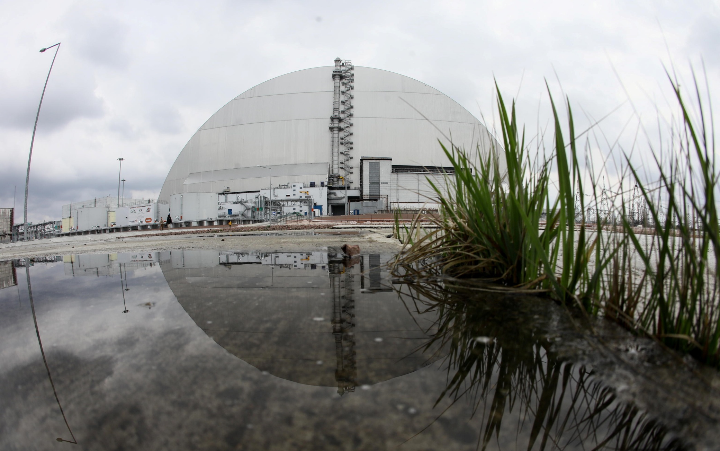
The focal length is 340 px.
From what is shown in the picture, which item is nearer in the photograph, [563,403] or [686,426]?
[686,426]

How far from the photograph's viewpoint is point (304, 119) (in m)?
35.2

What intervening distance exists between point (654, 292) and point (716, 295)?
0.11 metres

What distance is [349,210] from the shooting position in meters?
31.3

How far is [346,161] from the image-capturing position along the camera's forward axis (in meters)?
33.3

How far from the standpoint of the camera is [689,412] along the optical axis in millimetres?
547

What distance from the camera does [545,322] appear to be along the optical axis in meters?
1.03

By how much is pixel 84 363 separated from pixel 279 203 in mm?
29009

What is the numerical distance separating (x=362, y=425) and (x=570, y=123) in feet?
3.26

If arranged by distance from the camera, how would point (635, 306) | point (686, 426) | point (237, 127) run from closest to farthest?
point (686, 426), point (635, 306), point (237, 127)

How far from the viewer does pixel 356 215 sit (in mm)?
22109

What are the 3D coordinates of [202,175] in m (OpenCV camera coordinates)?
(-17.69, -5.65, 37.72)

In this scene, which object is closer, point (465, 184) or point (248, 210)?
point (465, 184)

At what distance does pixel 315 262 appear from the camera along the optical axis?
8.91ft

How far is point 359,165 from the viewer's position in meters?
33.3

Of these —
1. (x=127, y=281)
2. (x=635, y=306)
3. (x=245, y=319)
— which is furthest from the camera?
(x=127, y=281)

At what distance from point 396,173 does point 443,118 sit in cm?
1119

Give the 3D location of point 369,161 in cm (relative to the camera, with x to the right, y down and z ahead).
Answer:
(79, -550, 2914)

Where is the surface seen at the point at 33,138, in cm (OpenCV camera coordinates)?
(-1096, -293, 1127)

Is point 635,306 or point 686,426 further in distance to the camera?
point 635,306

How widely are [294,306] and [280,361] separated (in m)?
0.55

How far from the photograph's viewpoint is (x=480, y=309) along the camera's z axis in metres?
1.22

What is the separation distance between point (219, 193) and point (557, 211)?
121ft
